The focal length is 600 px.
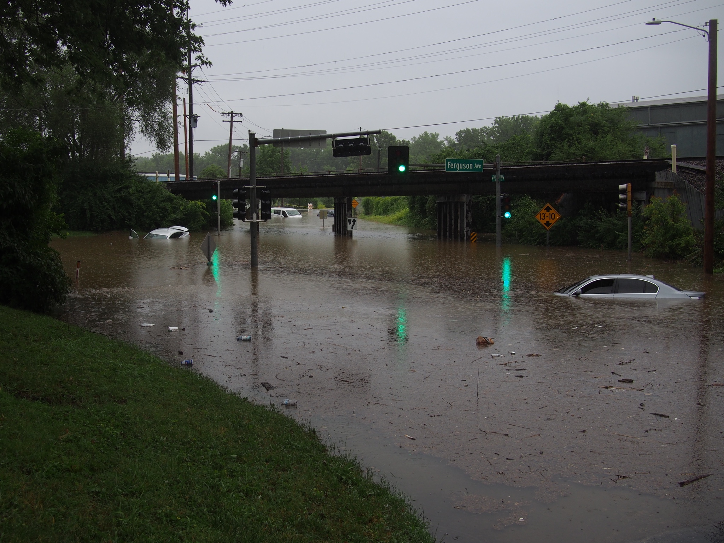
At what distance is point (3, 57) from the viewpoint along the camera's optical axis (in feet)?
47.9

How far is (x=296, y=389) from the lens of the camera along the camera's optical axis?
29.4ft

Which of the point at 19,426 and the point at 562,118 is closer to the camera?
the point at 19,426

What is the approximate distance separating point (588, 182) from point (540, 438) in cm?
3711

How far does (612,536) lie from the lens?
5.10 meters

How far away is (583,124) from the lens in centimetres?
5144

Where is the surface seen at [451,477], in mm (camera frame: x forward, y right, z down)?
(6203, 924, 2118)

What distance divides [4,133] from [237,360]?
1711 inches

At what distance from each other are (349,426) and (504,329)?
683 cm

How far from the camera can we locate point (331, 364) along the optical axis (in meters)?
10.4

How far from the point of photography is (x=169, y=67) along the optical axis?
60.3 ft

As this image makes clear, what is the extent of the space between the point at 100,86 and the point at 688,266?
36198 mm

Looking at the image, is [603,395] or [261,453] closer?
[261,453]

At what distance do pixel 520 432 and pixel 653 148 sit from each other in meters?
56.7

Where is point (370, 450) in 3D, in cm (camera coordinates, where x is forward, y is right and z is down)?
(681, 9, 202)

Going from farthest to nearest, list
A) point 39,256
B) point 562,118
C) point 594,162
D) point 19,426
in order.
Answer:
point 562,118 → point 594,162 → point 39,256 → point 19,426

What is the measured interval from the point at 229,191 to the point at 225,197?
1970 mm

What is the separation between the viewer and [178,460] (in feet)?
16.2

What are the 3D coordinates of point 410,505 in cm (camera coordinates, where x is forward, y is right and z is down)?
(534, 43, 207)

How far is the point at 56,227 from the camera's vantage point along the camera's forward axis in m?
14.8

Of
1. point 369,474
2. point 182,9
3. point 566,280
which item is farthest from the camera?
point 566,280

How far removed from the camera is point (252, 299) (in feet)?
57.8

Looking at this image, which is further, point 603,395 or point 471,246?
point 471,246
